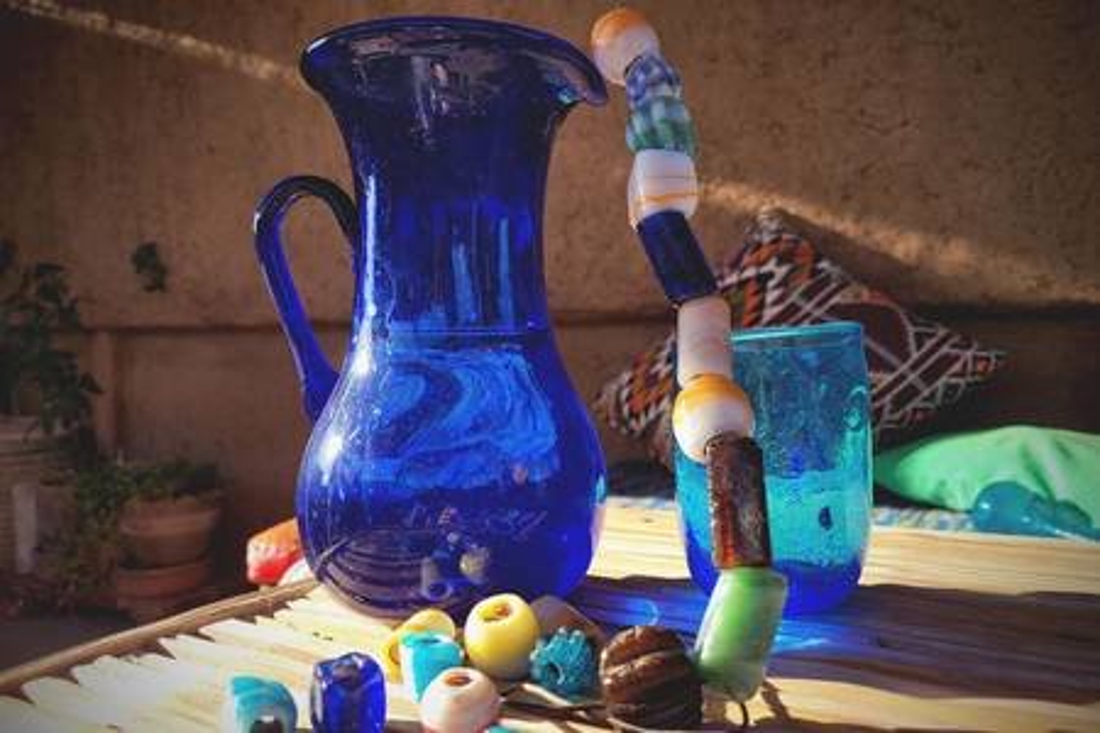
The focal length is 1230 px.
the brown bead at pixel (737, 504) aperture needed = 1.9 centimeters
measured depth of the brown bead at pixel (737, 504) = 43.4 centimeters
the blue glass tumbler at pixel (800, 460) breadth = 7.9 centimeters
